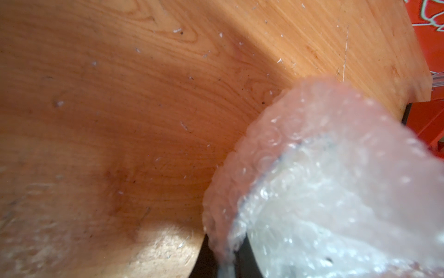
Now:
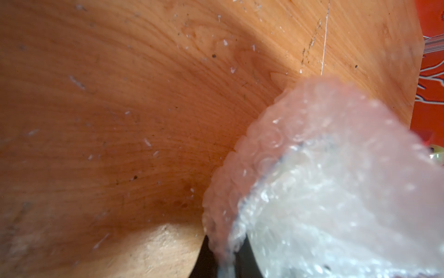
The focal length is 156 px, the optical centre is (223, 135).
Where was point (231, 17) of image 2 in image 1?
[275, 74]
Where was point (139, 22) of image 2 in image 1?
[219, 83]
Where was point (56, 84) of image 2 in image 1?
[172, 127]
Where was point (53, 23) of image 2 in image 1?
[175, 89]
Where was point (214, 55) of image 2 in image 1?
[262, 102]
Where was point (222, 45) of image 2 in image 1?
[268, 94]
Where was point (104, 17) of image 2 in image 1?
[201, 83]
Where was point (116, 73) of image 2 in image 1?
[204, 118]
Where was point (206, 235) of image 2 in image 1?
on the gripper
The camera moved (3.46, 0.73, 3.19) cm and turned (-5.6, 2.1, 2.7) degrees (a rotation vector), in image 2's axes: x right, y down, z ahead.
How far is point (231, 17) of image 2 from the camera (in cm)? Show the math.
Match in image 1: (275, 74)
Lens distortion: small, but non-square pixels can throw off triangulation
Depth by eye ≈ 10.7 cm
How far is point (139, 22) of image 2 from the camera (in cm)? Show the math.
Match in image 1: (219, 83)
Lens distortion: small, but non-square pixels can throw off triangulation
Depth by eye ≈ 7.9 cm
